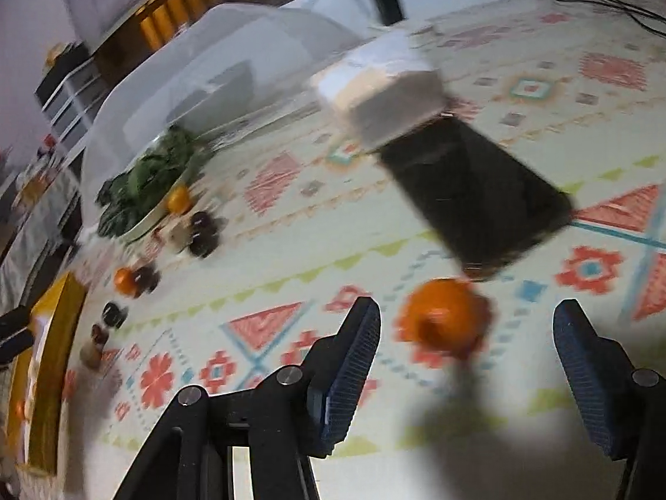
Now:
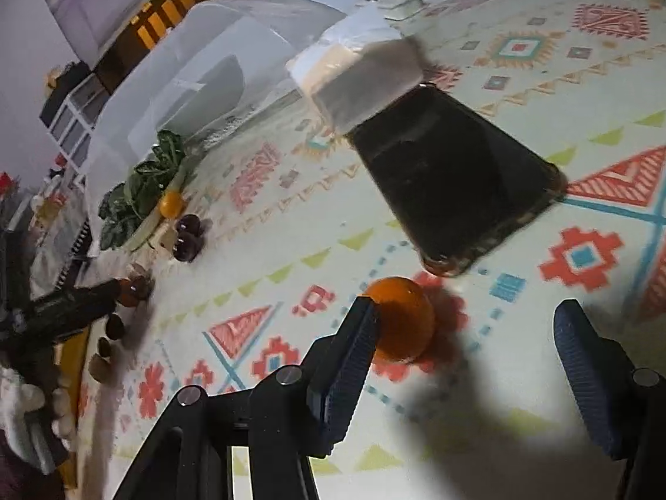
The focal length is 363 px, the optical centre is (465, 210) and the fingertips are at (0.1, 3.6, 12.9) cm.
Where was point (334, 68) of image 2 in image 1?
[368, 90]
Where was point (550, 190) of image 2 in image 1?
[562, 215]
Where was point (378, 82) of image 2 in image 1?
[406, 107]
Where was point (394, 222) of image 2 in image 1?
[425, 234]
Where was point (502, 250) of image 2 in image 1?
[524, 261]
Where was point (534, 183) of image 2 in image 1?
[549, 208]
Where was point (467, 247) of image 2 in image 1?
[495, 257]
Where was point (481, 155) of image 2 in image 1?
[505, 182]
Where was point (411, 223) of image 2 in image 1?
[447, 235]
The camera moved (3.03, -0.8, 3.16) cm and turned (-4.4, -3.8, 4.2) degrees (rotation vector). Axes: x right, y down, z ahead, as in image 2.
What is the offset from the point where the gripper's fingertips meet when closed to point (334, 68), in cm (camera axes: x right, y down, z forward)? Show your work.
Match in image 1: (368, 90)
Lens distortion: too large to triangulate
Estimated depth ≈ 25.1 cm
Right of the camera ≈ -10.1 cm
Down from the camera ≈ -10.9 cm
Offset = (right, down, depth) − fingertips = (-10.1, -10.9, 25.1) − (0.1, 3.6, 12.9) = (-10.2, -14.5, 12.2) cm
Is that point where the fingertips would close? no
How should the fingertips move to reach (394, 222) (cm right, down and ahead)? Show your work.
Match in image 1: (425, 234)
Lens distortion: small
With the camera's turn undone = (425, 234) rotated by (4.4, 3.8, -4.2) degrees = (450, 208)
Shift in x = 450 − 394 = 56 px
Pixels from centre = 450 − 465 = -15 px
Depth = (focal length × move right − pixels from centre × move ahead) ÷ shift = (363 × 3.03 − (-15) × 3.16) ÷ 56 = (1099.89 − (-47.4)) ÷ 56 = 1147.29 ÷ 56 = 20.5 cm
Right of the camera = (x − centre x) × depth ÷ focal length = (394 − 465) × 20.5 ÷ 363 = -4.0 cm
Down from the camera = (y − centre y) × depth ÷ focal length = (222 − 210) × 20.5 ÷ 363 = 0.7 cm
Offset = (right, down, depth) − fingertips = (-4.0, 0.7, 20.5) − (0.1, 3.6, 12.9) = (-4.1, -2.9, 7.6) cm
Is that point where the fingertips would close? no
